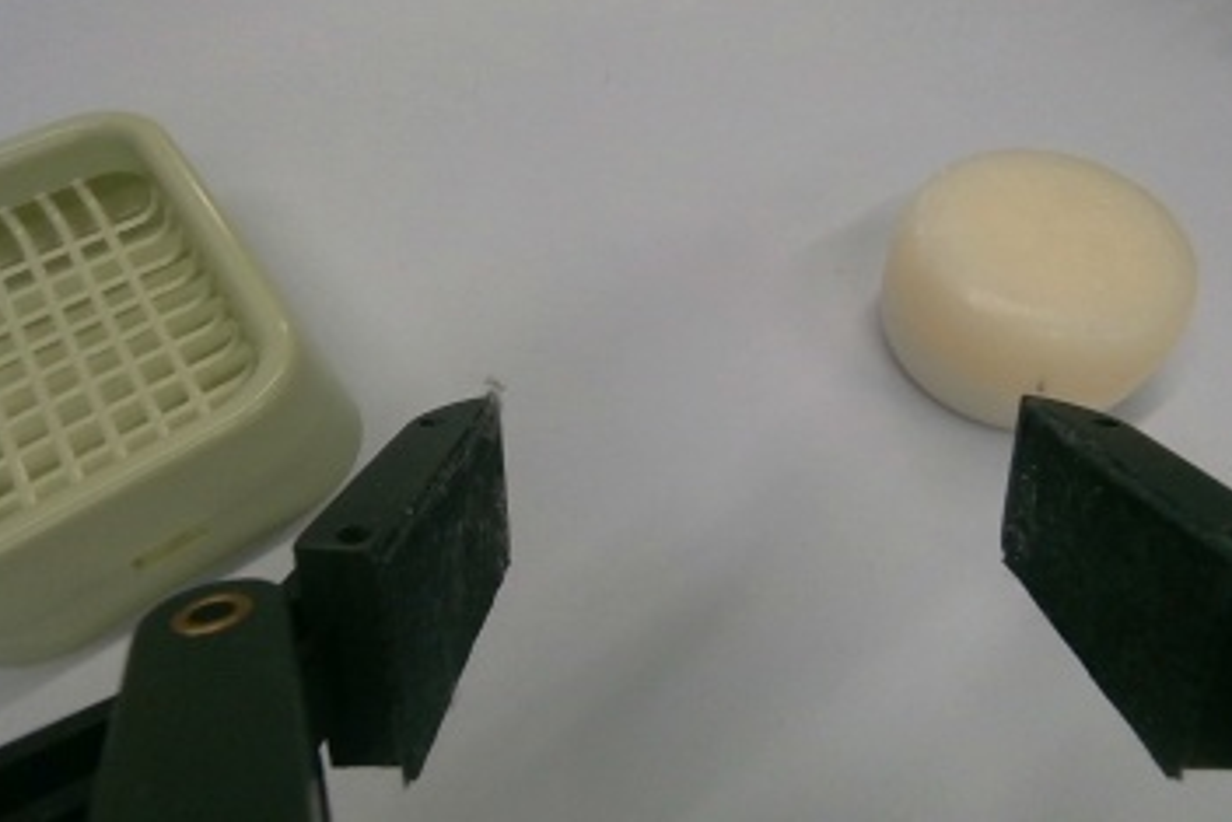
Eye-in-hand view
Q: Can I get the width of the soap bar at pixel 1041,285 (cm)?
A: 6.4 cm
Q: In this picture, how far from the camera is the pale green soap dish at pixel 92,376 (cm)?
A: 17.0 cm
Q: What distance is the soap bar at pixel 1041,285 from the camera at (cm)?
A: 16.0 cm
